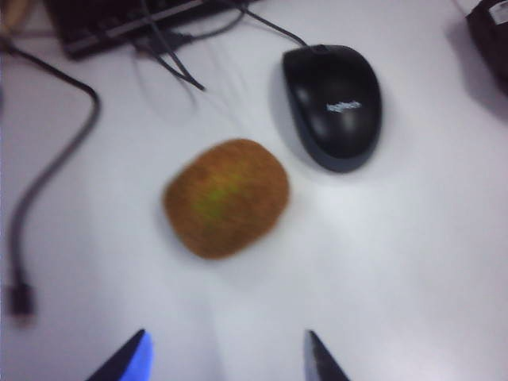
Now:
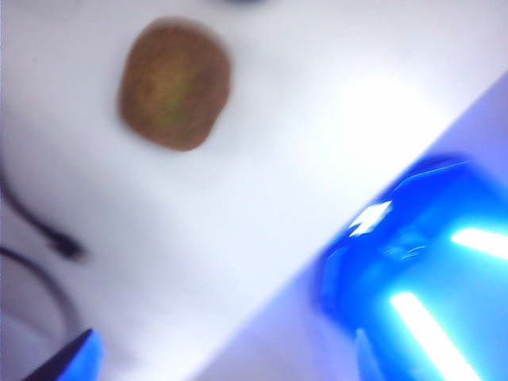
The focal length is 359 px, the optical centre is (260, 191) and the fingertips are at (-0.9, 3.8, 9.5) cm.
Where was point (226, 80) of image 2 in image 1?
[277, 209]
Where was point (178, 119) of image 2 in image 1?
[212, 212]
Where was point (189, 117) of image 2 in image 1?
[223, 216]
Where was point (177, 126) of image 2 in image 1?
[206, 218]
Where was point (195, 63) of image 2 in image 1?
[254, 174]
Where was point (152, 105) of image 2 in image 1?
[196, 191]
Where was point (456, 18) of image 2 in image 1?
out of view
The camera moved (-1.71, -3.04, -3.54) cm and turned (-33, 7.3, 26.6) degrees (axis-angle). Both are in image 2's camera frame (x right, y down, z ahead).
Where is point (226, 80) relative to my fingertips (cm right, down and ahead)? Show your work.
Same point in image 1: (277, 209)
Lens distortion: small
Without the rotation = (277, 209) rotated by (33, -7.3, -26.6) degrees = (184, -9)
Shift in y = -9 - 80 = -89 px
Pixels from centre = -9 - 191 = -200 px
Depth = (focal length × move down - pixels from centre × move ahead) / shift = (359 × (-3.04) - (-200) × (-3.54)) / (-89) = (-1091.36 - 708) / (-89) = -1799.36 / (-89) = 20.2 cm
Right of the camera = (x - centre x) × depth / focal length = (226 - 260) × 20.2 / 359 = -1.9 cm
Down from the camera = (y - centre y) × depth / focal length = (80 - 191) × 20.2 / 359 = -6.2 cm
Offset = (right, down, depth) - fingertips = (-1.9, -6.2, 20.2) - (-0.9, 3.8, 9.5) = (-1.0, -10.0, 10.7) cm
Would closing now pinch that exact spot? no
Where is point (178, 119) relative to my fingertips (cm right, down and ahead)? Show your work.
Same point in image 1: (212, 212)
Lens distortion: small
Without the rotation = (212, 212) rotated by (33, -7.3, -26.6) degrees = (120, 29)
Shift in y = 29 - 119 = -90 px
Pixels from centre = 29 - 191 = -162 px
Depth = (focal length × move down - pixels from centre × move ahead) / shift = (359 × (-3.04) - (-162) × (-3.54)) / (-90) = (-1091.36 - 573.48) / (-90) = -1664.84 / (-90) = 18.5 cm
Right of the camera = (x - centre x) × depth / focal length = (178 - 260) × 18.5 / 359 = -4.2 cm
Down from the camera = (y - centre y) × depth / focal length = (119 - 191) × 18.5 / 359 = -3.7 cm
Offset = (right, down, depth) - fingertips = (-4.2, -3.7, 18.5) - (-0.9, 3.8, 9.5) = (-3.3, -7.5, 9.0) cm
Would closing now pinch that exact spot? no
